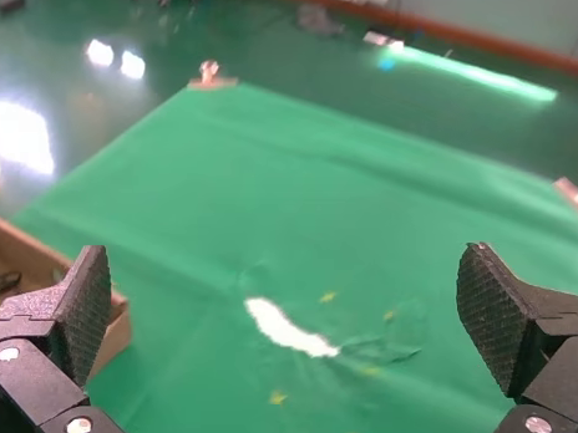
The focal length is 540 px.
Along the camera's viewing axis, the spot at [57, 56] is 248.8 cm out.
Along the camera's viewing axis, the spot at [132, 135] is 69.7 cm out.
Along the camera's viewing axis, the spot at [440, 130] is 229.5 cm out.
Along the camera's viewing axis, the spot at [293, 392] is 45.0 cm out.
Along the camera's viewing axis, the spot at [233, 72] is 253.1 cm out.
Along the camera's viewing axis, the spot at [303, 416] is 43.4 cm out.
